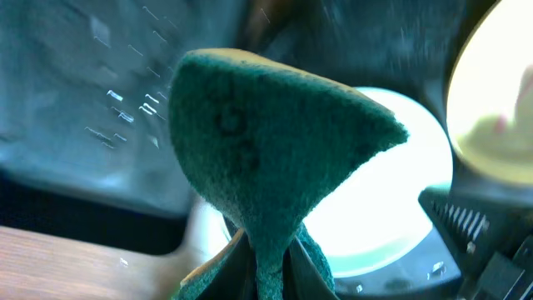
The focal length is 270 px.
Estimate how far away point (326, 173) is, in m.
0.073
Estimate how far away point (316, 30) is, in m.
0.204
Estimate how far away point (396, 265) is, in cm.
30.2
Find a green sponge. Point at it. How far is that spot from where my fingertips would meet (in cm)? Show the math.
Where the fingertips would meet: pixel (266, 246), depth ≈ 9.5 cm
Green sponge: pixel (276, 129), depth ≈ 6.8 cm
Ahead = object depth − fingertip depth = 6.8 − 9.5 = -2.7 cm
Right of the fingertips ≈ 0.3 cm
Down from the fingertips ≈ -3.9 cm
Total distance = √(ahead² + right² + down²) = √((-2.7)² + 0.3² + (-3.9)²) = 4.8 cm
